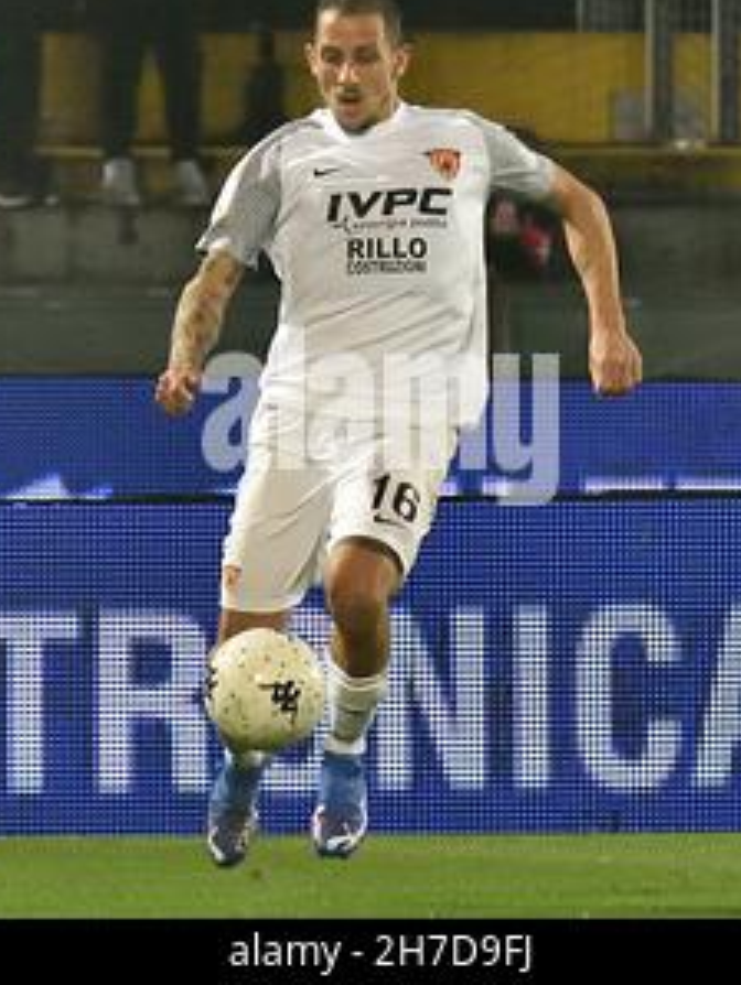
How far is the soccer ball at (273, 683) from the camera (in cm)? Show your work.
Edges: (265, 628), (265, 753)
True span ≈ 27.2 cm
Apparent span = 753 - 628 = 125 px
Focal length ≈ 4080 px
Distance from the camera = focal length × true span / apparent span = 4080 × 27.2 / 125 = 887.8 cm
